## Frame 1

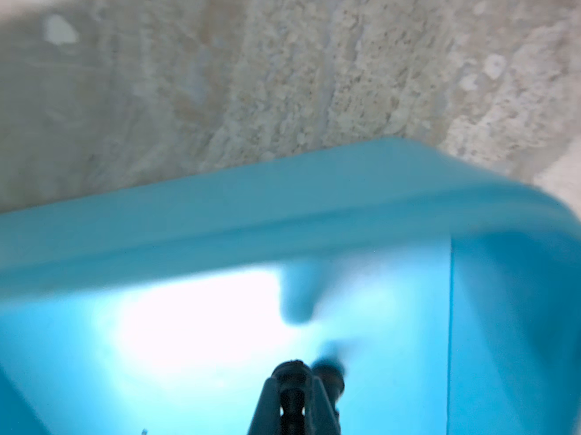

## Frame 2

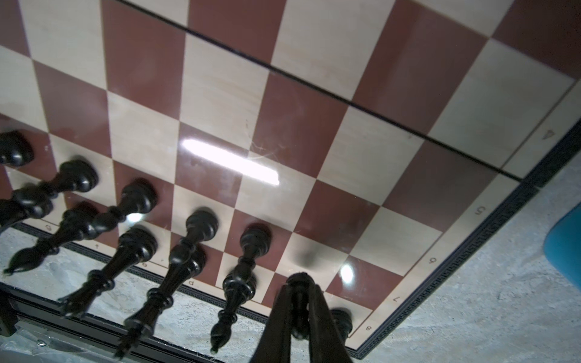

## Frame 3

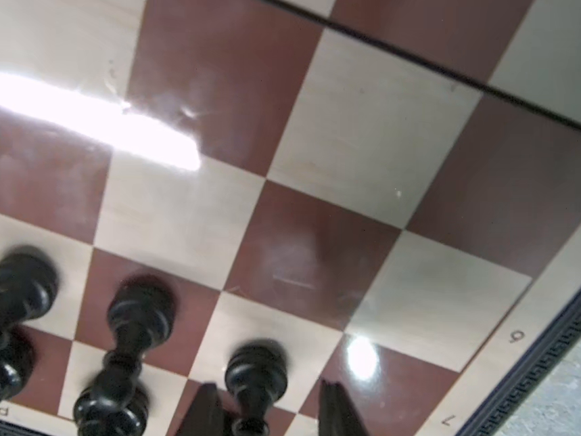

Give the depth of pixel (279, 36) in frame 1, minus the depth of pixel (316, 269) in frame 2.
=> -1.1 inches
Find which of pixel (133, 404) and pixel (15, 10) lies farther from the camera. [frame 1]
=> Pixel (133, 404)
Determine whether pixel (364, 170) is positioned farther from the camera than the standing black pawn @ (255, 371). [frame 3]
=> No
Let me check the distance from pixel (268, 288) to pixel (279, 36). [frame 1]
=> 3.0 inches
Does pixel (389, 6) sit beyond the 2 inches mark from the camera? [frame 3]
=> Yes
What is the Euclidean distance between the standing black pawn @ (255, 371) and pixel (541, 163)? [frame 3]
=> 3.0 inches
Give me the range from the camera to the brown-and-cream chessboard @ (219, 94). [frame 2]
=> 3.1 inches
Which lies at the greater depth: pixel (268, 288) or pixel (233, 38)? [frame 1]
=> Pixel (268, 288)
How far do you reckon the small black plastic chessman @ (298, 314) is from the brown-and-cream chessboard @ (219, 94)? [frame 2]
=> 3.6 inches
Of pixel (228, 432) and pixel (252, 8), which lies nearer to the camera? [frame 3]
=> Pixel (252, 8)
